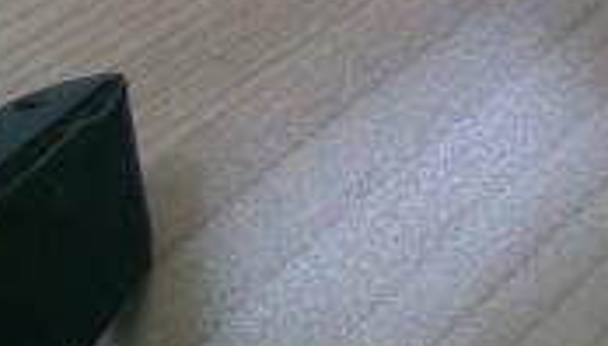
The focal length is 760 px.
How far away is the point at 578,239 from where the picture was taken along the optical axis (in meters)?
0.093

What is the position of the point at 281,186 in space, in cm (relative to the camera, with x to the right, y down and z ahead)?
(-0.2, 0.2, 10.2)

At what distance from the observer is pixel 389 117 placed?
10.3cm

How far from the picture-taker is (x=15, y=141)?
0.075m

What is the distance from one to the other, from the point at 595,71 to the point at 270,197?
4.7cm

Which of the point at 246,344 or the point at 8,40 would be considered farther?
the point at 8,40

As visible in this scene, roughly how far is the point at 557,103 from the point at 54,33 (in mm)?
72

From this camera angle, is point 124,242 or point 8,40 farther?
point 8,40

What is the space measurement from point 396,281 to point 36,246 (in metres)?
0.041

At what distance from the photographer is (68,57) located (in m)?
0.114

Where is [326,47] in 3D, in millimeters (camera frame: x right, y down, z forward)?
(4, -18, 108)

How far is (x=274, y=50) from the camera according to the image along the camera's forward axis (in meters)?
0.109

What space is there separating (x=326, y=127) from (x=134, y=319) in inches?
1.31

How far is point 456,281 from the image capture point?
0.094 metres

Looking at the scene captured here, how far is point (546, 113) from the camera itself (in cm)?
9.9

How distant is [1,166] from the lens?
72 millimetres

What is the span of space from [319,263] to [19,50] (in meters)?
0.053

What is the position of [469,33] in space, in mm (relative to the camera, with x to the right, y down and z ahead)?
(24, -20, 105)

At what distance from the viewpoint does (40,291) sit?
0.245ft

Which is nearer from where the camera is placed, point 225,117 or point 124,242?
point 124,242

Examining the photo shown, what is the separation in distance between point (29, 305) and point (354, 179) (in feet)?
0.138
